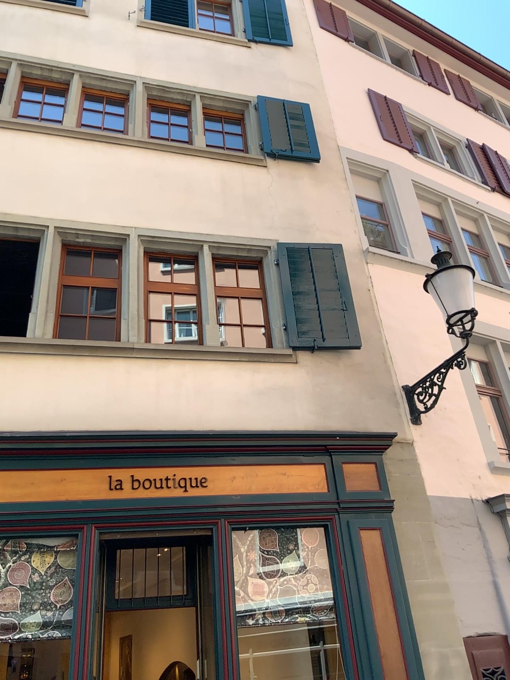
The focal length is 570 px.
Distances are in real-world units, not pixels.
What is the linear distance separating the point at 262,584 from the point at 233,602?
332mm

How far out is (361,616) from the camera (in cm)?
443

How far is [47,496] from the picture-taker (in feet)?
14.5

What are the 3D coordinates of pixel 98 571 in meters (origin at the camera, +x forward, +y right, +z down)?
(4.29, -1.19, 1.76)

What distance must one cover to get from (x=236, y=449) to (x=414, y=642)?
6.74ft

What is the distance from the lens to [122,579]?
441 centimetres

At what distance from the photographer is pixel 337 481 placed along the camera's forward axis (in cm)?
497

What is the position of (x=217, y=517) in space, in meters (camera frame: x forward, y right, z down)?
(4.62, -0.31, 1.46)

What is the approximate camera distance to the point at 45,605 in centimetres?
418

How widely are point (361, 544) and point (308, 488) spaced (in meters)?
0.62

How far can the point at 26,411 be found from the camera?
15.5 ft

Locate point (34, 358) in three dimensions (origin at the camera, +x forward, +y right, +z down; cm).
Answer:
(496, -193, 18)

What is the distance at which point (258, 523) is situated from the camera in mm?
4734

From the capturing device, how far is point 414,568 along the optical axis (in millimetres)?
4812

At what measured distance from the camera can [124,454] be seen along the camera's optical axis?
15.5ft
